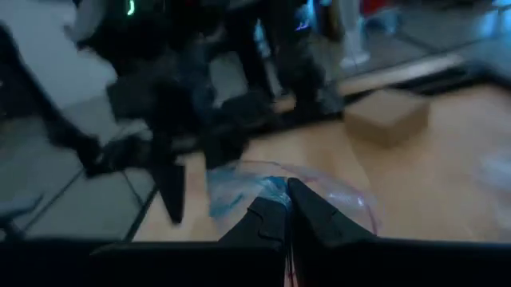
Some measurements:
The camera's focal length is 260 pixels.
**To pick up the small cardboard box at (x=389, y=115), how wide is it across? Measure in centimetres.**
14.5

